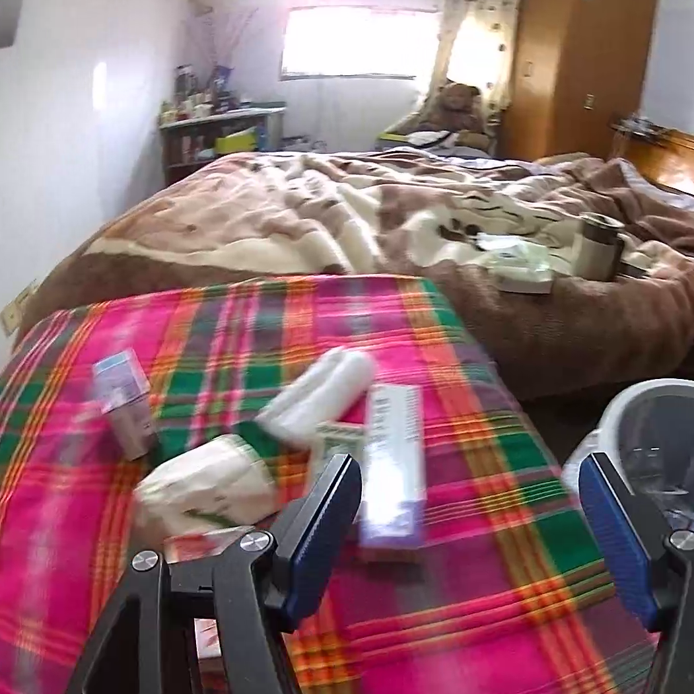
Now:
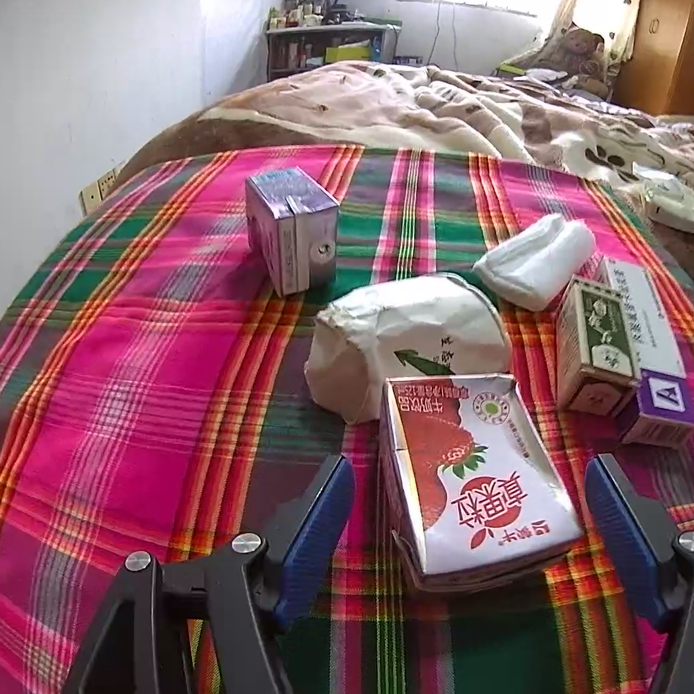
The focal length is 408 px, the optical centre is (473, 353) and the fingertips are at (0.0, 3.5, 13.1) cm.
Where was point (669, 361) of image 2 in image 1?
[406, 487]
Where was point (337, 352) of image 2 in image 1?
[146, 518]
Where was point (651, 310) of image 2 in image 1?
[401, 435]
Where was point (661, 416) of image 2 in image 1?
[382, 544]
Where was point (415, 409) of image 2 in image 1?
[186, 557]
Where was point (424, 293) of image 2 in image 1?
[202, 462]
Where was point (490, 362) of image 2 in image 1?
[258, 506]
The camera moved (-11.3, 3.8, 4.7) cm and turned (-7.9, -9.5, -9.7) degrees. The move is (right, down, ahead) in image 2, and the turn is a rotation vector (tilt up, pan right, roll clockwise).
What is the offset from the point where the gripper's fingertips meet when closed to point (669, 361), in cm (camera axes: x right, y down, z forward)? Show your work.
In image 1: (406, 487)
Lens distortion: too large to triangulate
Estimated depth: about 19.3 cm
Right of the camera: about 10.1 cm
Down from the camera: about 0.4 cm
From the fingertips = (right, down, depth) - fingertips = (10.1, 0.4, 19.3) - (0.0, 3.5, 13.1) = (10.1, -3.1, 6.2) cm
Between the fingers? no
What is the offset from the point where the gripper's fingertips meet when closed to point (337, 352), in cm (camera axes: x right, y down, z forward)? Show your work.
In image 1: (146, 518)
Lens distortion: too large to triangulate
Estimated depth: about 15.2 cm
Right of the camera: about -5.3 cm
Down from the camera: about 0.0 cm
From the fingertips = (right, down, depth) - fingertips = (-5.3, 0.0, 15.2) - (0.0, 3.5, 13.1) = (-5.3, -3.5, 2.1) cm
Between the fingers? no
